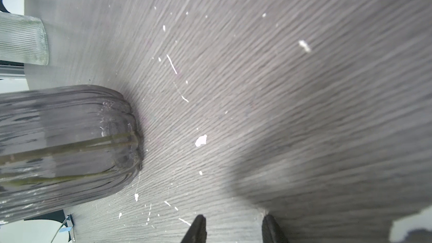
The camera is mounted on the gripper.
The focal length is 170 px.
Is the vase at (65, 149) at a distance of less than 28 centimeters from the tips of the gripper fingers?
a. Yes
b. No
a
